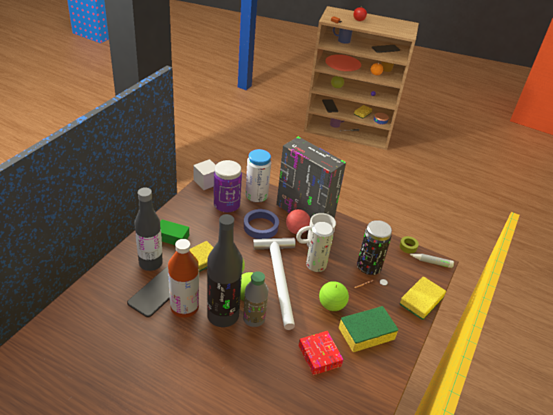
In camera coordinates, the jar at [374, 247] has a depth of 1.38 m.
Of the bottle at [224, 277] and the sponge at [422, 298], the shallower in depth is the bottle.
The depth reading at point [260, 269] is 1.44 m.
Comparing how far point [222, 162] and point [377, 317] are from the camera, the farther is point [222, 162].
